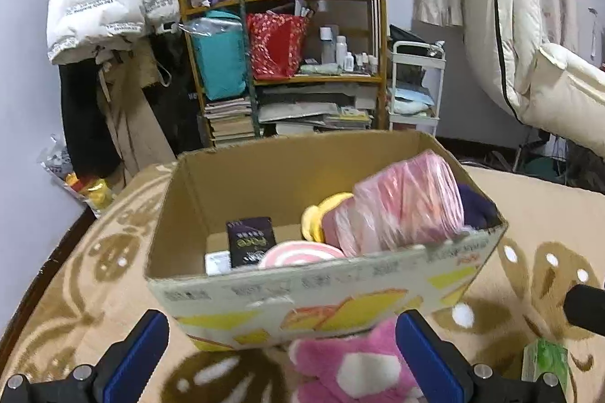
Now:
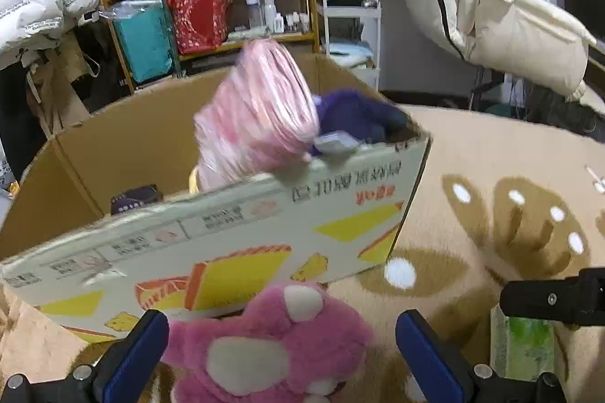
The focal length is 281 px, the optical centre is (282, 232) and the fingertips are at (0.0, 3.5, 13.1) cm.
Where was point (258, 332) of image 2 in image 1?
[383, 350]
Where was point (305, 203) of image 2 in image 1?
[431, 263]
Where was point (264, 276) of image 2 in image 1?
[379, 309]
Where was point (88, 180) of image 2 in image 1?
[204, 201]
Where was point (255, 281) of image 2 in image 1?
[372, 312]
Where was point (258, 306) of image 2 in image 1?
[384, 331]
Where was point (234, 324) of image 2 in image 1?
[362, 343]
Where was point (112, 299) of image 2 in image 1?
[263, 318]
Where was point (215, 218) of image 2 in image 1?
[381, 269]
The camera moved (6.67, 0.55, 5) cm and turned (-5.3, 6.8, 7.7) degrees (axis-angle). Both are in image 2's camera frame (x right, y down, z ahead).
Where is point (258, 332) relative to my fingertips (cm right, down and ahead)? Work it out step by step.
Match in image 1: (383, 350)
Lens distortion: too large to triangulate
Estimated depth ≈ 12.9 cm
Right of the camera ≈ -1.1 cm
Down from the camera ≈ 4.8 cm
Offset = (right, down, depth) − fingertips = (-1.1, 4.8, 12.9) − (0.0, 3.5, 13.1) = (-1.1, 1.3, -0.2) cm
If I closed now, would that point be between the fingertips? maybe
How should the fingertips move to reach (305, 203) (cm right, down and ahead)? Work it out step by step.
Match in image 1: (431, 263)
Lens distortion: too large to triangulate
Estimated depth ≈ 12.2 cm
Right of the camera = (x − centre x) × depth / focal length = (305 − 282) × 12.2 / 281 = 1.0 cm
Down from the camera = (y − centre y) × depth / focal length = (203 − 232) × 12.2 / 281 = -1.3 cm
Offset = (right, down, depth) − fingertips = (1.0, -1.3, 12.2) − (0.0, 3.5, 13.1) = (1.0, -4.8, -0.9) cm
If I closed now, would that point be between the fingertips? no
